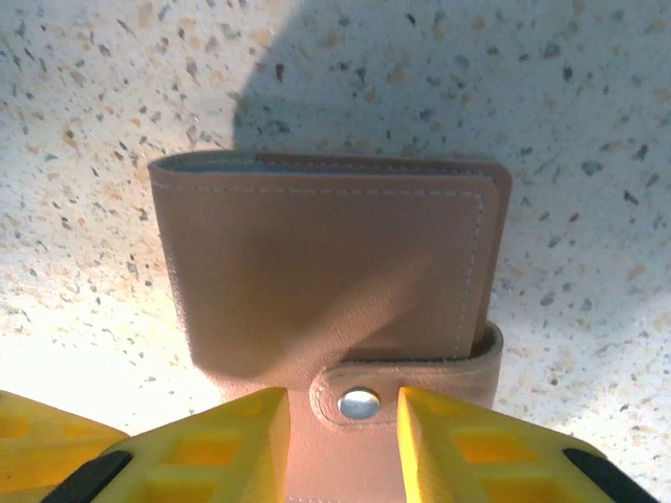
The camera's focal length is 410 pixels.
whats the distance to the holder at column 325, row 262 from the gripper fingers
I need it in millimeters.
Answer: 34
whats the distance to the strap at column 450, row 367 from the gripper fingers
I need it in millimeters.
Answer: 27
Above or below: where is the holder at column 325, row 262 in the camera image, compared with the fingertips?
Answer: above
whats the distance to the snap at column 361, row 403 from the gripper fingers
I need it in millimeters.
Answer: 9
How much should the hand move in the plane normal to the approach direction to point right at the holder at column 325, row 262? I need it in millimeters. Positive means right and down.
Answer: -4, -32
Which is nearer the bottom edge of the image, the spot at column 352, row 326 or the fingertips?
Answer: the fingertips
